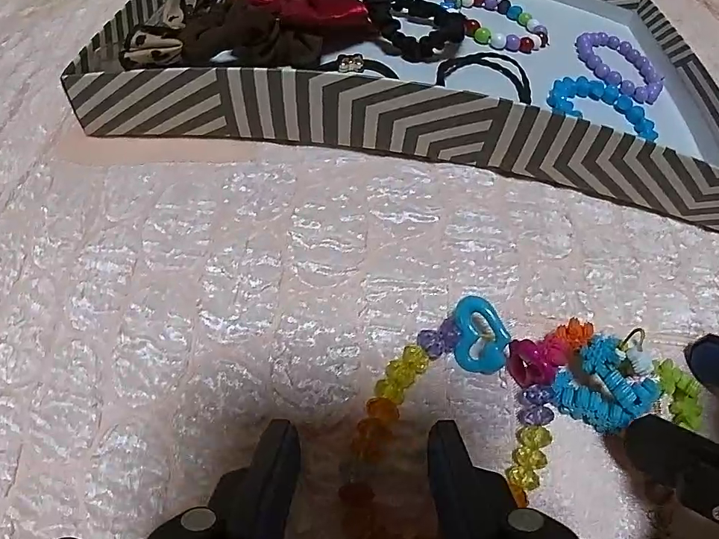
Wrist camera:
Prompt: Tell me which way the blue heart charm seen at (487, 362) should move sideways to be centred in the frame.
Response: Left

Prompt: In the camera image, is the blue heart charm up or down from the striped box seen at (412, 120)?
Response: Down

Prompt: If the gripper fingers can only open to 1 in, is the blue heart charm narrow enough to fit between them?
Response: Yes

